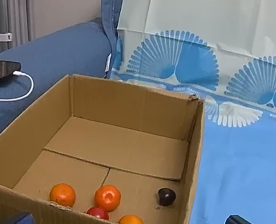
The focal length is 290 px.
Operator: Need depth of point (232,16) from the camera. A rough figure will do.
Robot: 0.77 m
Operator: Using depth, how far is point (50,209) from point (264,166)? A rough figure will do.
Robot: 0.48 m
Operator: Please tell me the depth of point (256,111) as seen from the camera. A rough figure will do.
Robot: 0.79 m
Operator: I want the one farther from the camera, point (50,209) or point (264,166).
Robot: Point (264,166)
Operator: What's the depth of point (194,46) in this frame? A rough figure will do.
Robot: 0.82 m
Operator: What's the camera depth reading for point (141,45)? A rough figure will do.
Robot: 0.86 m
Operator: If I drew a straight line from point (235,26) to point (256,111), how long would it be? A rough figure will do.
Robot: 0.25 m
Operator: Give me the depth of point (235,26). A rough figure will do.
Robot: 0.77 m
